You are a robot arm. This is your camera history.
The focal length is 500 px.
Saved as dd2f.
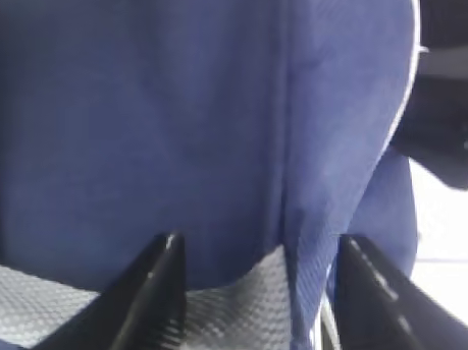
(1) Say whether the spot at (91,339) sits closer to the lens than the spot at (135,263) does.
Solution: yes
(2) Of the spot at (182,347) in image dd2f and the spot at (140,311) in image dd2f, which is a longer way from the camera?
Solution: the spot at (182,347) in image dd2f
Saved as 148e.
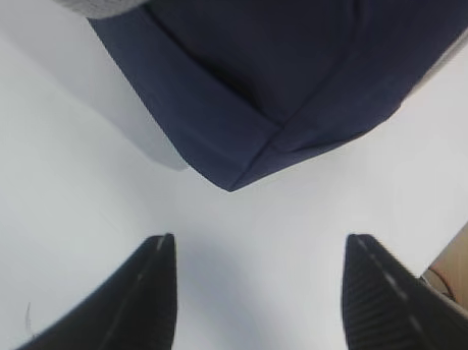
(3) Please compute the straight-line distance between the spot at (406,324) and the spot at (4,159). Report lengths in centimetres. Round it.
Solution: 26 centimetres
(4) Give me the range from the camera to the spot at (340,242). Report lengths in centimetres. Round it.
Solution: 33 centimetres
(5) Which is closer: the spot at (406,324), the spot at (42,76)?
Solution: the spot at (406,324)
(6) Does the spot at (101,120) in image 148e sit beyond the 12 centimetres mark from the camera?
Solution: yes
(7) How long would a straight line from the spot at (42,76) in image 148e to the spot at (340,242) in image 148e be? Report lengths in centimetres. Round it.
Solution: 21 centimetres
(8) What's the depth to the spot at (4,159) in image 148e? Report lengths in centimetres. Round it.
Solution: 29 centimetres
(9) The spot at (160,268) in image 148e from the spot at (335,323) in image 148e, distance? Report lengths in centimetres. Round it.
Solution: 25 centimetres
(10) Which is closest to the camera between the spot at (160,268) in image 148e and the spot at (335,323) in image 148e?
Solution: the spot at (160,268) in image 148e
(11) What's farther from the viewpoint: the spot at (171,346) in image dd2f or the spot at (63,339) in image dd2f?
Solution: the spot at (171,346) in image dd2f
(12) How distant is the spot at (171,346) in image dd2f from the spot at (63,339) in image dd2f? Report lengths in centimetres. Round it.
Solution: 3 centimetres
